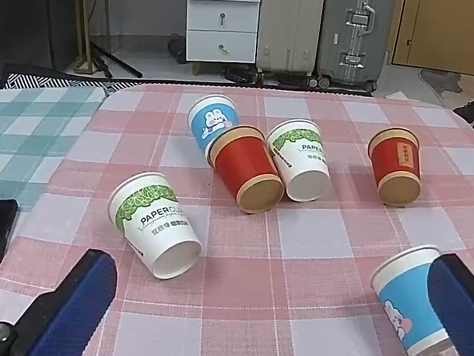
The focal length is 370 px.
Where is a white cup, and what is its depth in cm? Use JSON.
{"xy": [144, 206], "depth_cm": 32.5}
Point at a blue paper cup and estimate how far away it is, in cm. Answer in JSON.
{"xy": [400, 278], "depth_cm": 28.5}
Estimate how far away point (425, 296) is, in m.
0.27
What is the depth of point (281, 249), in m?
0.38
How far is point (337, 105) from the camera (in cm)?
69.0
